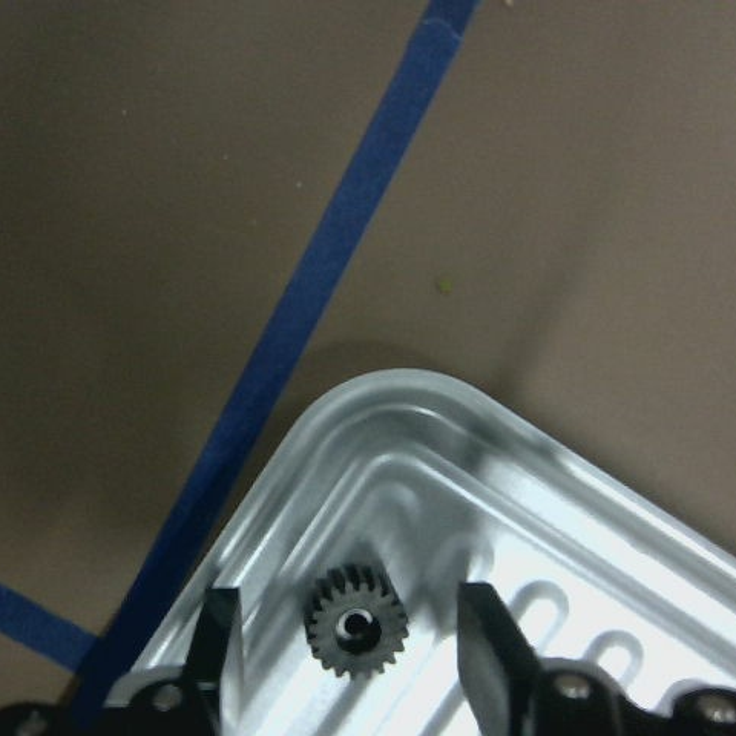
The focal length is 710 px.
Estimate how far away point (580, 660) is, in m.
0.17
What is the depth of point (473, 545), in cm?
16.9
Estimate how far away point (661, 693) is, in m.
0.17
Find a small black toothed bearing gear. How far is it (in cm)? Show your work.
Location: (356, 614)
Endpoints: (356, 565), (356, 675)
Apparent span = 675 - 565 = 110 px
Physical span ≈ 2.4 cm
Distance from the camera = focal length * physical span / apparent span = 710 * 2.4 / 110 = 15.5 cm
